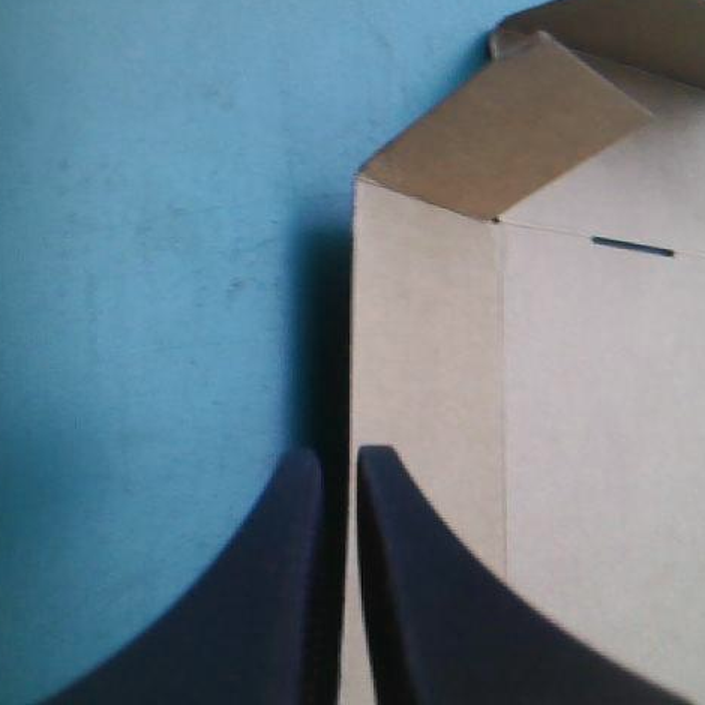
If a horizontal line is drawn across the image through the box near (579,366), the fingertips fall below it.
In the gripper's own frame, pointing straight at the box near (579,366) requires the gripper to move down.
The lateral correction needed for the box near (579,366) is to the right.
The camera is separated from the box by 37.8 cm.
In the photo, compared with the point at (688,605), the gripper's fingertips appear higher.
